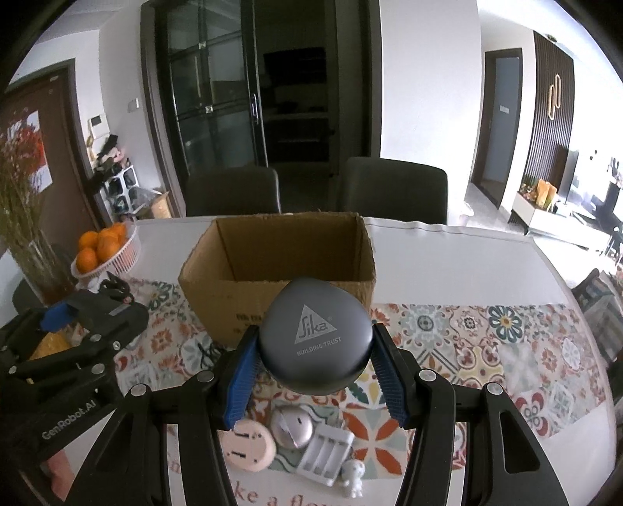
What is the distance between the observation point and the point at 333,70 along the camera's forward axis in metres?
1.131

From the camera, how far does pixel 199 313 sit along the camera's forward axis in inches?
11.10

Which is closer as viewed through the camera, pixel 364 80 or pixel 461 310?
pixel 461 310

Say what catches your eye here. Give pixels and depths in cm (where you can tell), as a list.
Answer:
- open cardboard box (280,265): 40.9 cm
- white battery charger (325,454): 22.2 cm
- silver mouse (292,428): 23.5 cm
- black light (97,315)
- small white figurine (352,477)
- rounded grey Sika case (314,343): 9.7 cm

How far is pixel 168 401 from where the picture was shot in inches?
2.44

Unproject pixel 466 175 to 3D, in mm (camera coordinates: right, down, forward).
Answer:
(961, -590, 1224)

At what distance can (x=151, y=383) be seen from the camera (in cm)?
29.5

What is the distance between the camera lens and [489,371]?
0.931 ft

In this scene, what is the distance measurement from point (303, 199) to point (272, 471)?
7.364ft

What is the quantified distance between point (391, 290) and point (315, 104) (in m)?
2.957

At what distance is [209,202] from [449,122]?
1321mm

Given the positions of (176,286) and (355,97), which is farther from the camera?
(355,97)

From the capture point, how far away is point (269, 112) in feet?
8.634

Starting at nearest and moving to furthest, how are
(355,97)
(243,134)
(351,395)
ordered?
(351,395), (355,97), (243,134)

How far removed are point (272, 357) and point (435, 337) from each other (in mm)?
340

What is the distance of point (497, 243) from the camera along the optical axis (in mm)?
536

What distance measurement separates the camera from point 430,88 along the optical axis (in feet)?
3.041

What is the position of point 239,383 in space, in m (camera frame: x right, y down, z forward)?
(-0.028, 0.043, 0.079)
